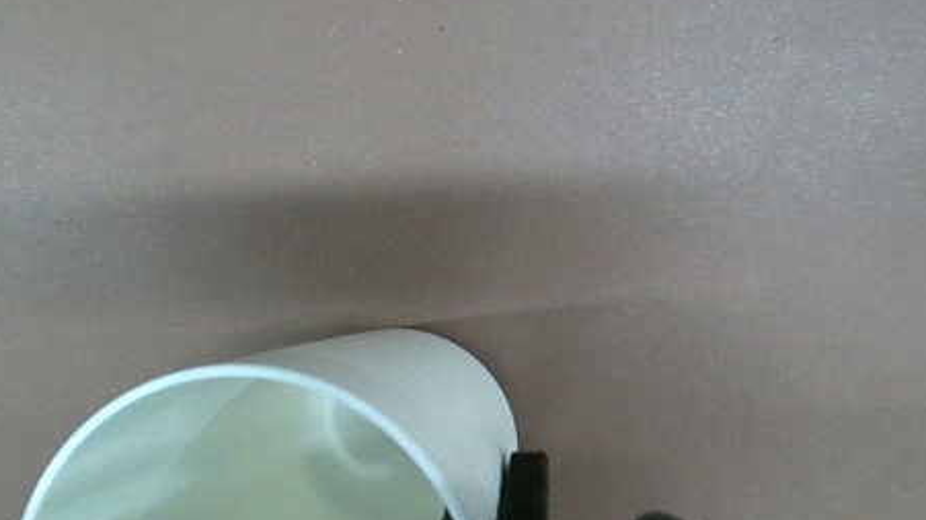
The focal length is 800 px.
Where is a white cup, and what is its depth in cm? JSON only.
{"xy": [311, 453], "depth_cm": 20.3}
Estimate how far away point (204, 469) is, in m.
0.172
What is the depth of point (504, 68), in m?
0.193
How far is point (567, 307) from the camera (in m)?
0.194
